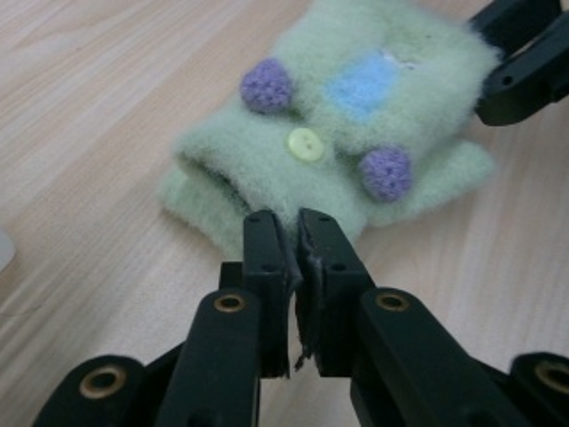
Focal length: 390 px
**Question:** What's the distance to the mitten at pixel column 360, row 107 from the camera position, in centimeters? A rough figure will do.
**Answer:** That's 10 cm.

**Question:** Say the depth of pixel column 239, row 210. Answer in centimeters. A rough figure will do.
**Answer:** Roughly 11 cm.

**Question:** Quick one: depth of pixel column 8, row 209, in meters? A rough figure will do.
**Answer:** Somewhere near 0.13 m.

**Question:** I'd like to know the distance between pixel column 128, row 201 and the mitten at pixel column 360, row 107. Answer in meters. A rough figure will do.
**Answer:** roughly 0.09 m

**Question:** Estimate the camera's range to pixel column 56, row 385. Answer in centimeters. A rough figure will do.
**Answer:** Maybe 11 cm.

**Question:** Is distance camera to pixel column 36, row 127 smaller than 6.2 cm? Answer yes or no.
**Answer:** no

